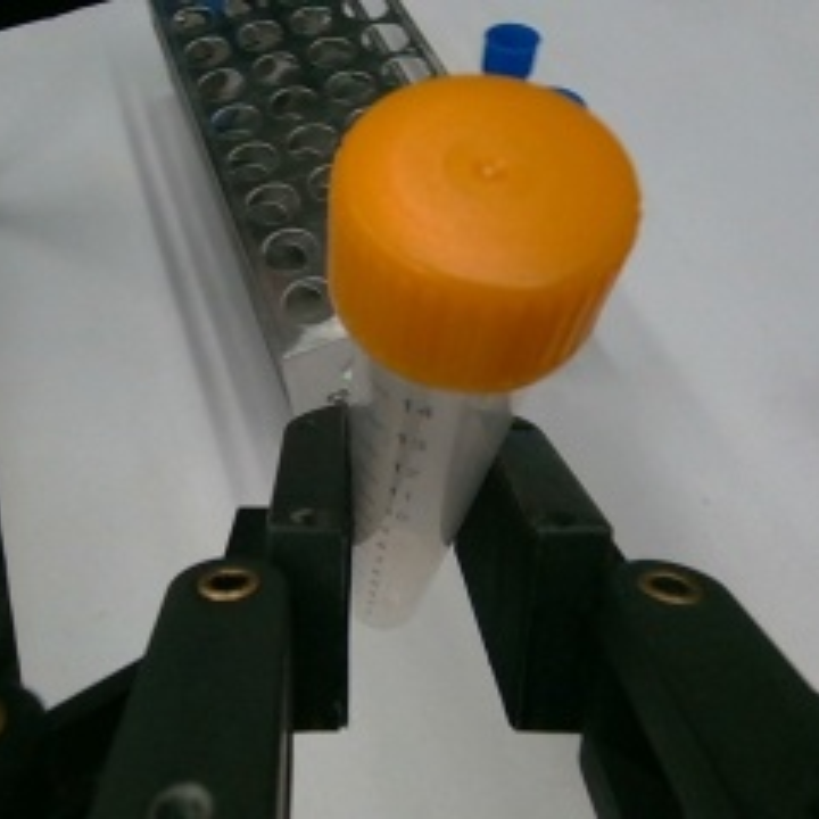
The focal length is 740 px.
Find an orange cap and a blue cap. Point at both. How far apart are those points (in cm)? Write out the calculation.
Orange cap: at (482, 179), depth ~ 4.8 cm
Blue cap: at (510, 56), depth ~ 21.3 cm
Gap across the image ~ 9.8 cm
Depth gap = 21.3 - 4.8 = 16.5 cm
Straight-line distance = sqrt(gap across the image**2 + depth gap**2) = sqrt(9.8**2 + 16.5**2) = 19.2 cm
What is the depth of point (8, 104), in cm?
41.2
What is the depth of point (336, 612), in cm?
7.7
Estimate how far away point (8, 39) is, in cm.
43.9
